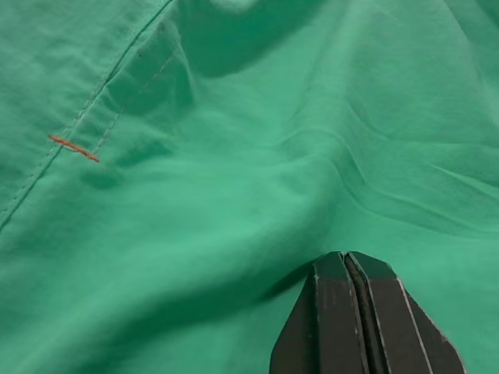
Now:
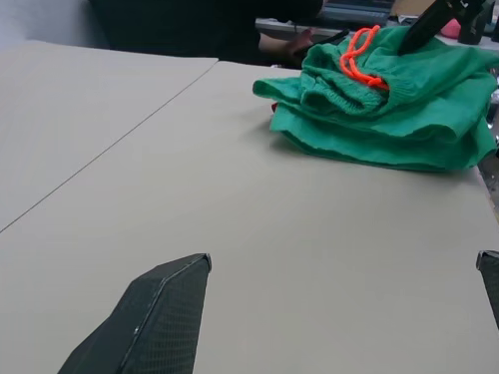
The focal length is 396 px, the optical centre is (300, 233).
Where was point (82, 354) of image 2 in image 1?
on the gripper
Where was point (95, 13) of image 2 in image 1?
out of view
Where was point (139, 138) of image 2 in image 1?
out of view
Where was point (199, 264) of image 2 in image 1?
on the gripper
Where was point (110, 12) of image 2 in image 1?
out of view
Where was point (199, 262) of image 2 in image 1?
on the gripper
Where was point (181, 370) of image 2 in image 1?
on the gripper
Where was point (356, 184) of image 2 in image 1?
out of view
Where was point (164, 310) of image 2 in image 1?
on the gripper
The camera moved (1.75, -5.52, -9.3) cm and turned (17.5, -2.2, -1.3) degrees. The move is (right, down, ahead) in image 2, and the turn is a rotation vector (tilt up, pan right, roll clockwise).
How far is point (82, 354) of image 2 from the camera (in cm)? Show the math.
In image 1: it moves with the camera, so can't triangulate
Depth ≈ 5.9 cm
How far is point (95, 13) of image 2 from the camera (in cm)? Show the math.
In image 1: out of view, so can't triangulate
Depth ≈ 87.8 cm
